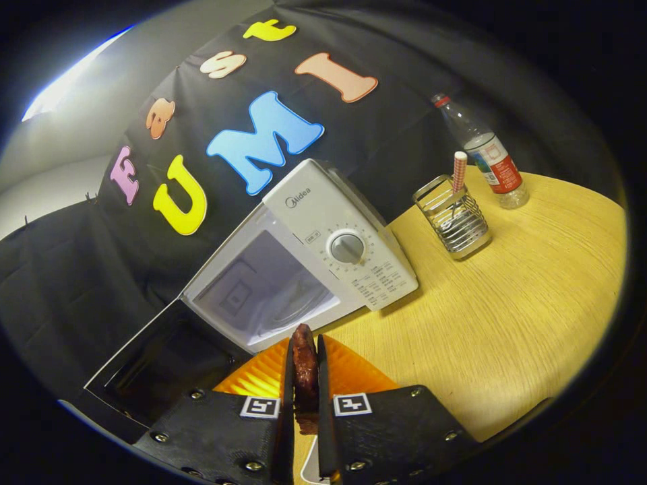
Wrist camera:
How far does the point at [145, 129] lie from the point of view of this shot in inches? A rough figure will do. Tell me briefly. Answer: 26 inches from the camera.
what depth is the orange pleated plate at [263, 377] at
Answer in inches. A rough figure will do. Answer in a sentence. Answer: The camera is 3 inches from the orange pleated plate at [263, 377].
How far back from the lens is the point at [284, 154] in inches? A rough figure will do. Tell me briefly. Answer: Around 25 inches.
